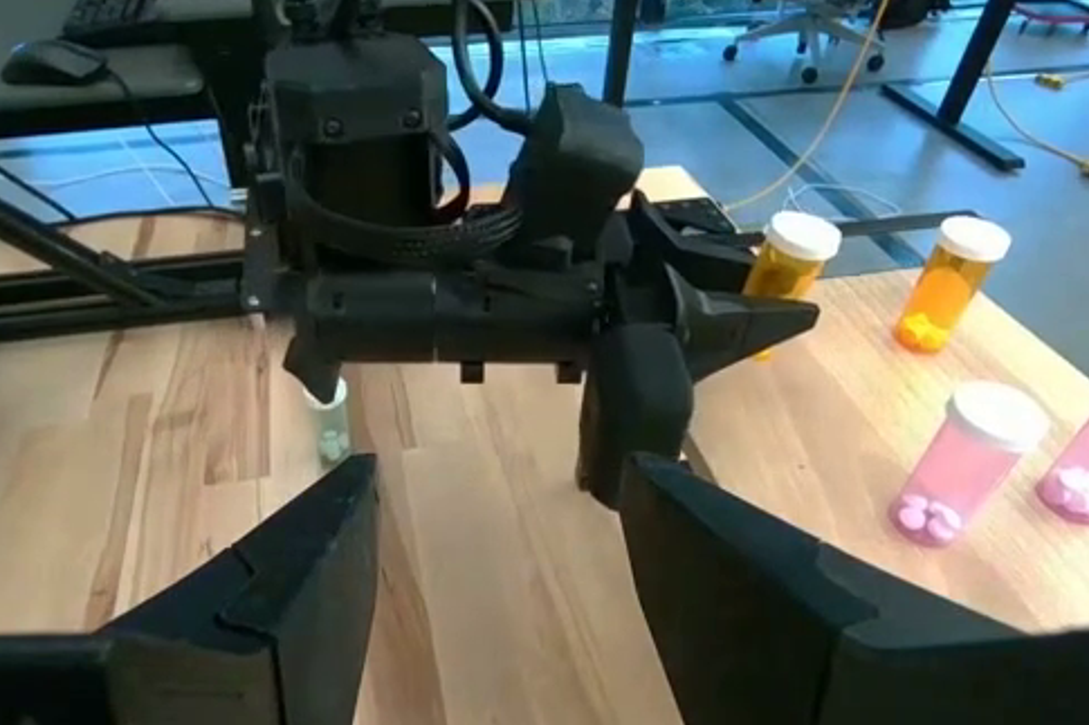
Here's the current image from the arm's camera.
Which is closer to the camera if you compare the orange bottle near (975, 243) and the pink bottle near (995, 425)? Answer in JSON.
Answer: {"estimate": "pink bottle"}
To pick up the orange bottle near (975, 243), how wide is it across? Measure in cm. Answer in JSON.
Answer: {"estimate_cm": 2.4}
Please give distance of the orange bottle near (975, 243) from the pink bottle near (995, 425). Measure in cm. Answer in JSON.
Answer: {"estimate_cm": 12.0}
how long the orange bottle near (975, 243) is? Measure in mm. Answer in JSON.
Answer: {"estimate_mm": 64}
